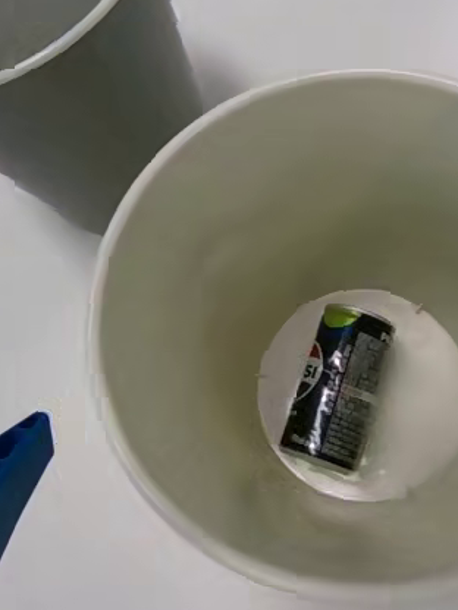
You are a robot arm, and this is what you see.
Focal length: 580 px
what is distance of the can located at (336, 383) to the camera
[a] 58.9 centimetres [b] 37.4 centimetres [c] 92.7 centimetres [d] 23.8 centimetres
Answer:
b
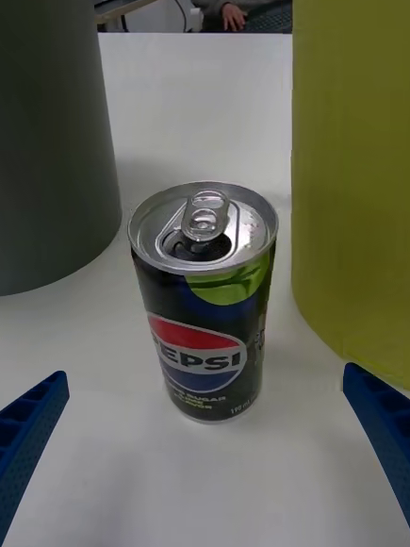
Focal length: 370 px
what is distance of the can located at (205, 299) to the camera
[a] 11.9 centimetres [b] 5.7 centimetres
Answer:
a
